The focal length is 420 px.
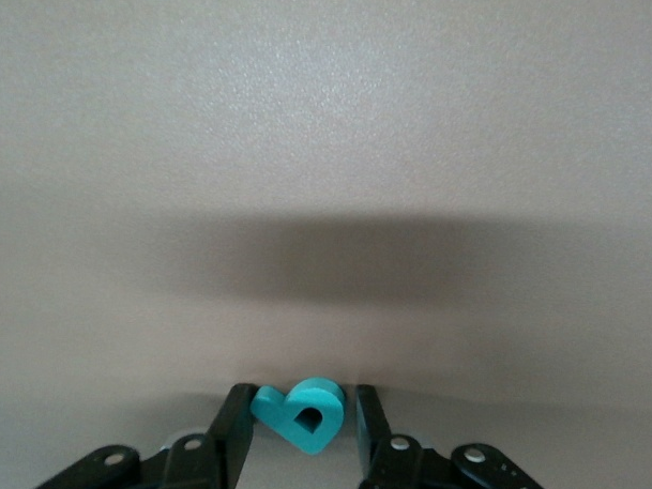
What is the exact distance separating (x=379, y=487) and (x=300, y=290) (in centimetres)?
7.1

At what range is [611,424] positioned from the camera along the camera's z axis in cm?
15.1

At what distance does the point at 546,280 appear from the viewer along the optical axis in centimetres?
14.2

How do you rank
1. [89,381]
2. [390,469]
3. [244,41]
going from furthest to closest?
[89,381] → [244,41] → [390,469]

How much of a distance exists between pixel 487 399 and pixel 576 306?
4.6 centimetres

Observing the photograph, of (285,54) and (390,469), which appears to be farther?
(285,54)

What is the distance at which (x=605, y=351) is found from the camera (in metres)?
0.15

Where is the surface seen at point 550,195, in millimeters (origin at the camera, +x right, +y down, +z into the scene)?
(75, -16, 137)

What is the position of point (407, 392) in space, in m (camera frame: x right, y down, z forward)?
(0.030, 0.055, 0.152)

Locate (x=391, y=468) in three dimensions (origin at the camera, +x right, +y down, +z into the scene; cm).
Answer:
(1.6, 5.6, 10.1)

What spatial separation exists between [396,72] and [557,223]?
2.88 inches

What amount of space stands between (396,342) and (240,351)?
5.7 centimetres

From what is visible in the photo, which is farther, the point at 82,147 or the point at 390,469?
the point at 82,147

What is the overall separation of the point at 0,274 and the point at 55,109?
0.06 metres

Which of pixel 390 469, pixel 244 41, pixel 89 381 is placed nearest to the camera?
pixel 390 469

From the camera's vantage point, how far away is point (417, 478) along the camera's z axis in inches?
3.98

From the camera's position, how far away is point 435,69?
0.13 metres

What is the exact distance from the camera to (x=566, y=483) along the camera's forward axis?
0.16 m

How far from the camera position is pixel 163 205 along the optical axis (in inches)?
5.63

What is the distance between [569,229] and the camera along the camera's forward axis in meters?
0.14

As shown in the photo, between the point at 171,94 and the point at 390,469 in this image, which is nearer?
the point at 390,469

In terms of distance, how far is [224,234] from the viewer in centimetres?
14.4

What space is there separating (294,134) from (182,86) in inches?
1.56
